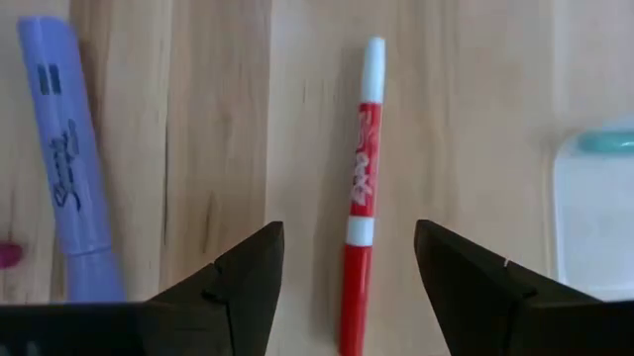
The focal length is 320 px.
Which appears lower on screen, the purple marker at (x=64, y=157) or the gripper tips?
The gripper tips are lower in the photo.
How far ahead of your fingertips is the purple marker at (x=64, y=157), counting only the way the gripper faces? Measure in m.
Around 0.020 m to go.
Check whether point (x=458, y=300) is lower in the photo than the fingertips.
Yes.
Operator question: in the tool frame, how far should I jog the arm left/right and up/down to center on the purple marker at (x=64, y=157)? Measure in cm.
The gripper should go 10.9 cm left and 2.1 cm up.
